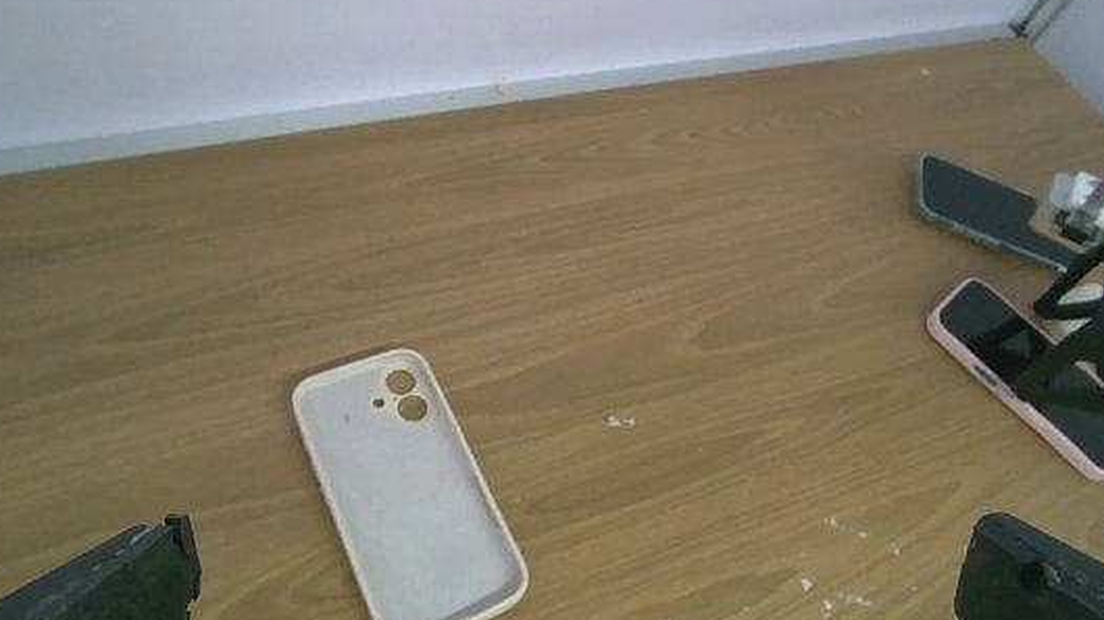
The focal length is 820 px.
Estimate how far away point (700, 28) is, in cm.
68.4
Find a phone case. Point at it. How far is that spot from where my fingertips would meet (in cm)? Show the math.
Where the fingertips would meet: pixel (572, 569), depth ≈ 9.5 cm
Phone case: pixel (432, 550), depth ≈ 40.4 cm
Ahead = object depth - fingertip depth = 40.4 - 9.5 = 30.9 cm
Right of the fingertips ≈ -6.7 cm
Down from the fingertips ≈ 10.1 cm
Total distance = √(ahead² + right² + down²) = √(30.9² + (-6.7)² + 10.1²) = 33.2 cm
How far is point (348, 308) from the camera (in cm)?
47.5
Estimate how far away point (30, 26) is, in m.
0.437
